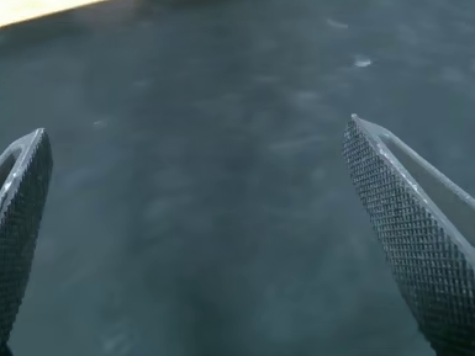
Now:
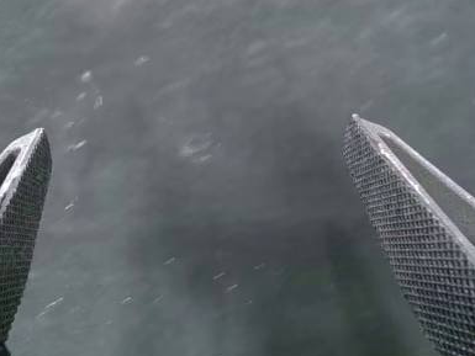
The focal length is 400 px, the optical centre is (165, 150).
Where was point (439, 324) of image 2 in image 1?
on the gripper
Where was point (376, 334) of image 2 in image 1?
out of view
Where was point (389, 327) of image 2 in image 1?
out of view
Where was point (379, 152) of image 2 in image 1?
on the gripper
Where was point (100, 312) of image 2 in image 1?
out of view
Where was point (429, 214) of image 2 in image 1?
on the gripper
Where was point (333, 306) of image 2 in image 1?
out of view
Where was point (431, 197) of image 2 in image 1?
on the gripper
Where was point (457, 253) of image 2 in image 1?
on the gripper
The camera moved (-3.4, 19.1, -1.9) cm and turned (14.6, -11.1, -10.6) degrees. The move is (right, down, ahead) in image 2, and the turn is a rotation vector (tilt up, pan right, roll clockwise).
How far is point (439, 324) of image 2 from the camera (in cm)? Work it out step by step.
In image 1: it moves with the camera, so can't triangulate
Estimated depth ≈ 8.0 cm
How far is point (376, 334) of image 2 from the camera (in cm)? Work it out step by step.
In image 1: out of view, so can't triangulate
Estimated depth ≈ 18.5 cm
